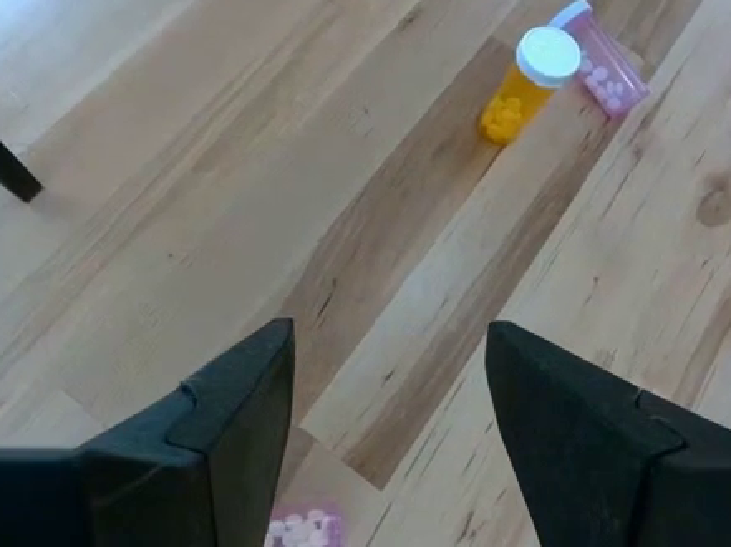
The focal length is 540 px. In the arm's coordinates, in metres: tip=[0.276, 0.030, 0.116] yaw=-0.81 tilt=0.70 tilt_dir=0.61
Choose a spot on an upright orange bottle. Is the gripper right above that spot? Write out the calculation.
Upright orange bottle: at (522, 85)
Going straight down, the gripper lands at: (339, 399)
Error right in the picture: about 0.077 m
Error up in the picture: about 0.132 m
Picture right, in the arm's axes = (cos(yaw), sin(yaw)) = (cos(-0.81), sin(-0.81)) = (0.689, -0.724)
Picture up, in the arm's axes = (-sin(yaw), cos(yaw)) = (0.724, 0.689)
Move = error right * picture right + error up * picture up = 0.077 * (0.689, -0.724) + 0.132 * (0.724, 0.689) = (0.149, 0.035) m
Goal = tip + move = (0.276, 0.030) + (0.149, 0.035) = (0.425, 0.065) m
Distance to move = sqrt(0.149^2 + 0.035^2) = 0.153 m
Lined up (within 0.02 m)? 0.153 >= 0.02, so no
